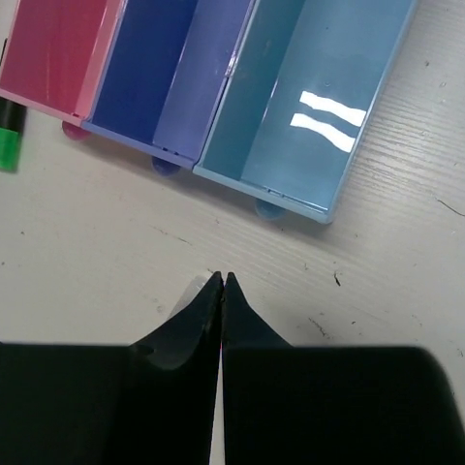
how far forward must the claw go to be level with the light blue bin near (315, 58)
That'd be 16.6 centimetres.
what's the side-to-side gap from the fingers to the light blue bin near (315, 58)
Estimate: 5.5 centimetres to the right.
